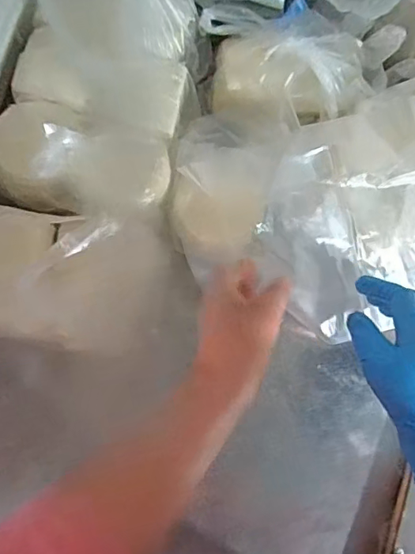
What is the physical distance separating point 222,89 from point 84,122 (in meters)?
0.150

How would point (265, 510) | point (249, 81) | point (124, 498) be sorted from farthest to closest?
1. point (249, 81)
2. point (265, 510)
3. point (124, 498)

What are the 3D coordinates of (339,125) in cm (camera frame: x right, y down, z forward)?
(12.8, -14.5, 51.0)

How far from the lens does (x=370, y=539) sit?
48.0cm

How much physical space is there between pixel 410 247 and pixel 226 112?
0.769ft

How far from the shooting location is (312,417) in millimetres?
507

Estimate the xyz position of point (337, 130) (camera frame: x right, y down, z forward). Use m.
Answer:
(0.125, -0.139, 0.506)

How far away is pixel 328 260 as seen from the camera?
1.642 feet

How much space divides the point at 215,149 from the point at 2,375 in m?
0.307

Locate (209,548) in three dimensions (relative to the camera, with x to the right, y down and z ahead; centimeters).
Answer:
(0.2, 25.3, 46.0)

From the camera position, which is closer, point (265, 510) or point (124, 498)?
point (124, 498)

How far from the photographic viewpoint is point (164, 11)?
20.48 inches

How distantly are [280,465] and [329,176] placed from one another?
11.22 inches

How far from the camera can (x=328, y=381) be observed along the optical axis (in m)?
0.512

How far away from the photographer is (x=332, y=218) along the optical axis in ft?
1.611

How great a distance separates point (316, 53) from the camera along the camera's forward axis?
0.530 metres

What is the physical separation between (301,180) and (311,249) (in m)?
0.065

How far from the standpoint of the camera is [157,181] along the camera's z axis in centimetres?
50.1

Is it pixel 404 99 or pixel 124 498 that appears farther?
pixel 404 99

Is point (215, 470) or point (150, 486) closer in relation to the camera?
point (150, 486)

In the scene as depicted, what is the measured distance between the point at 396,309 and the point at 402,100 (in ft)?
0.729

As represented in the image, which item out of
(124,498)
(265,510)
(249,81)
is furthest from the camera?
(249,81)

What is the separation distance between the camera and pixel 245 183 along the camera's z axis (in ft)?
1.646
